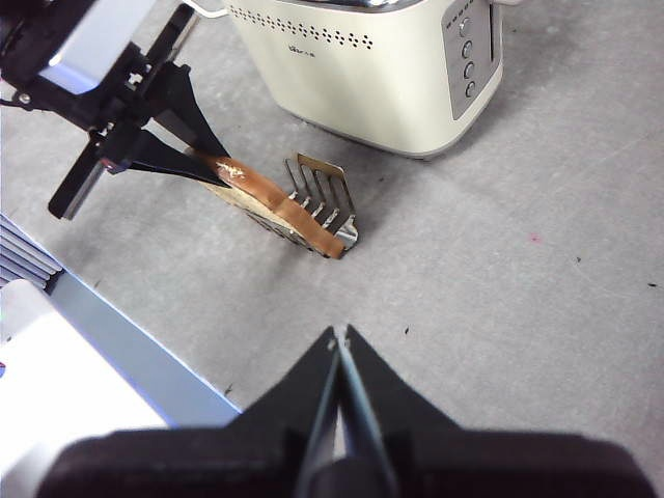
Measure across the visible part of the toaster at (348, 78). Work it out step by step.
Real size: about 24.4 cm
Edges: (264, 78), (500, 78)
Size in pixels = 500 - 264 = 236 px
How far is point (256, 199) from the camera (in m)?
0.346
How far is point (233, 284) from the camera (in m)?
0.460
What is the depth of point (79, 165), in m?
0.316
